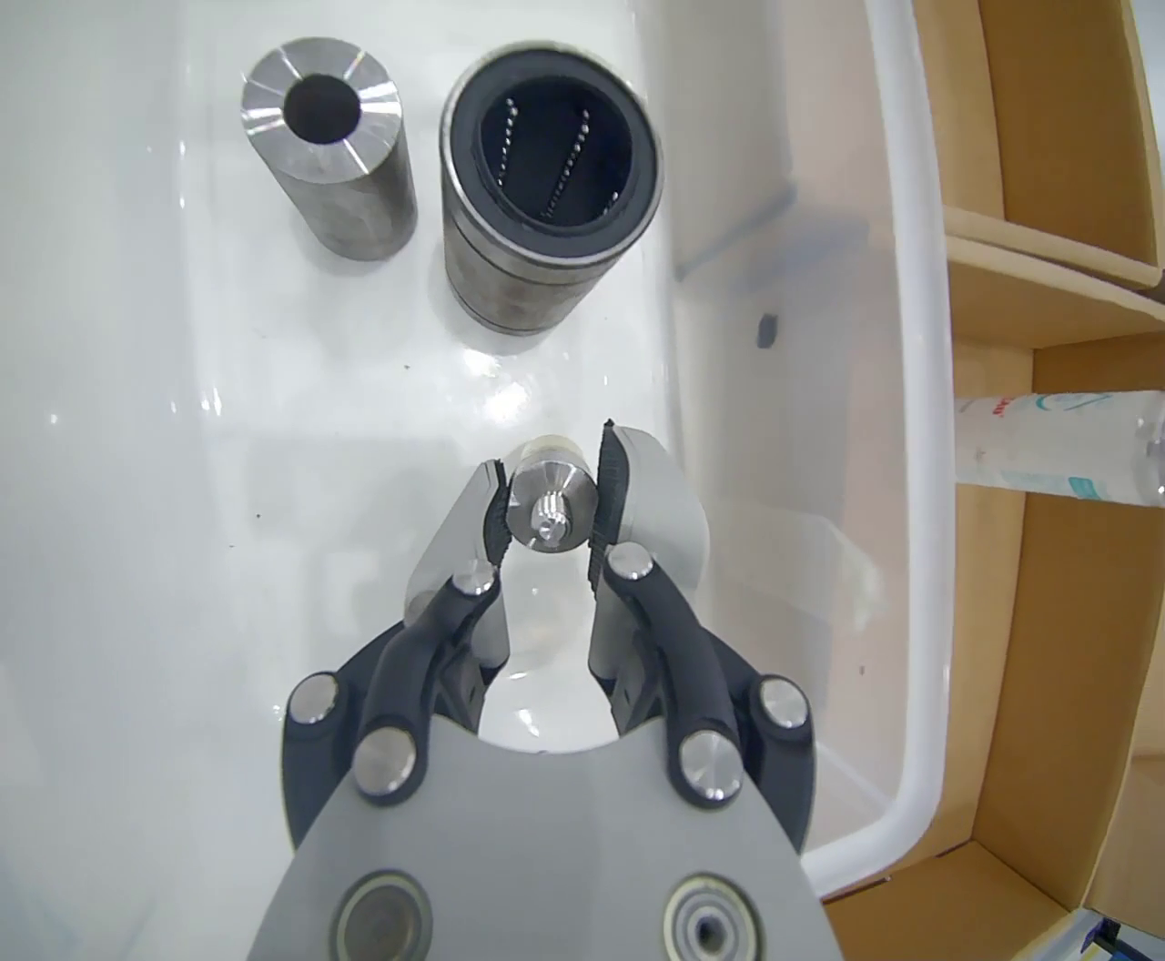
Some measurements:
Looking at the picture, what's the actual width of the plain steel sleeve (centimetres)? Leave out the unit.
3.7
